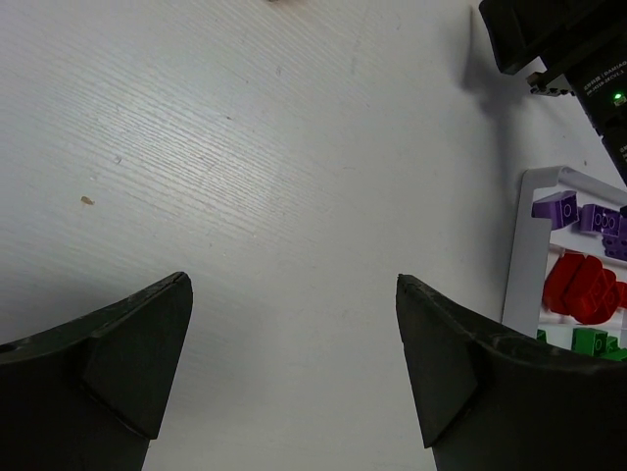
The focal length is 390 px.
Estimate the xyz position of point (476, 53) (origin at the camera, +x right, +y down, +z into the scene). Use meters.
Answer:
(0.162, -0.177, 0.363)

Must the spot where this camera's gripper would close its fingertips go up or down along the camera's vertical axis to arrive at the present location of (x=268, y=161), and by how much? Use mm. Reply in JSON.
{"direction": "up", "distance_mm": 72}

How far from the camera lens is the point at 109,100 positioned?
0.735 ft

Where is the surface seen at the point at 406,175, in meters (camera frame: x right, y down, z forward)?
(0.086, -0.055, 0.332)

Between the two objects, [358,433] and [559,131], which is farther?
[559,131]

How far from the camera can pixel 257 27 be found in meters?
0.262

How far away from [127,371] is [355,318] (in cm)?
23.8

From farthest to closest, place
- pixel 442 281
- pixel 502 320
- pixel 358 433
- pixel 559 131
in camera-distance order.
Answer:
pixel 559 131 > pixel 502 320 > pixel 442 281 > pixel 358 433

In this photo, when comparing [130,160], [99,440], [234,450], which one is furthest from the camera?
[234,450]

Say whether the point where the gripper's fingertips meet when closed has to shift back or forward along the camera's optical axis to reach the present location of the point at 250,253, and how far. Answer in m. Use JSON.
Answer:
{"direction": "forward", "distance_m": 0.121}

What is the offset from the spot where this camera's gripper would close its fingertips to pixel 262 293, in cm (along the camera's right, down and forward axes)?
(-2.6, 2.2, 12.7)

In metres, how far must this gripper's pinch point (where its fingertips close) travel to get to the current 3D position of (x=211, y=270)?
0.124

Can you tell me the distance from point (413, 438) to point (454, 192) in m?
0.233

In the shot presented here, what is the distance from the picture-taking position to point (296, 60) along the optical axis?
0.910ft

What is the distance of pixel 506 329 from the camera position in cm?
8.9

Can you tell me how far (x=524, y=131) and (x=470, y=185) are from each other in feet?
0.333

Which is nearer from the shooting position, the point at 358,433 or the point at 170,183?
the point at 170,183

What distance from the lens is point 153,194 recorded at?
0.784 feet

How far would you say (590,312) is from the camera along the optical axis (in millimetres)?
404

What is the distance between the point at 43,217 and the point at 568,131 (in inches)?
20.46

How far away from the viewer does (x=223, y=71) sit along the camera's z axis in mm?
254

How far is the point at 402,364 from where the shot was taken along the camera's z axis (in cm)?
34.4

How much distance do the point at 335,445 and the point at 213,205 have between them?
22.0 cm

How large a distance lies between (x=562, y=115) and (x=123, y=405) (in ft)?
1.685

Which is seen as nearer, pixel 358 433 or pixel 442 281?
pixel 358 433

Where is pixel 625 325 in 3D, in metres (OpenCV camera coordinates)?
(0.438, 0.118, 0.522)

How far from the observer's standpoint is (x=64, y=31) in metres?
0.212
